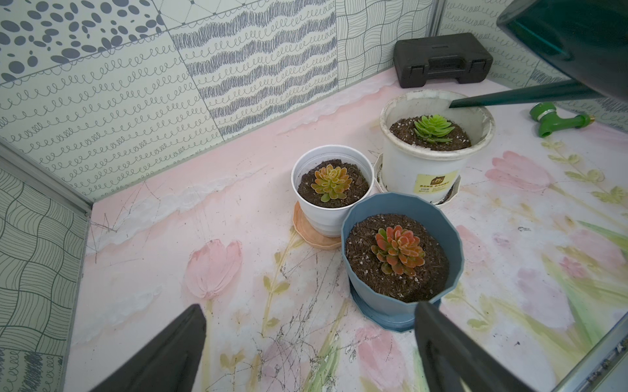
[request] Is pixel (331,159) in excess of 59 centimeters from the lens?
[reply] no
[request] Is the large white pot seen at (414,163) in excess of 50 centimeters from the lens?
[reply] no
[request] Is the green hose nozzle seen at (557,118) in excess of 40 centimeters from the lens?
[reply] yes
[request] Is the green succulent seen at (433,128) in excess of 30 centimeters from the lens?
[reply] yes
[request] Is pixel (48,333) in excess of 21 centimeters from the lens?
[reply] yes
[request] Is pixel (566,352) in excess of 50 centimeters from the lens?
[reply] no
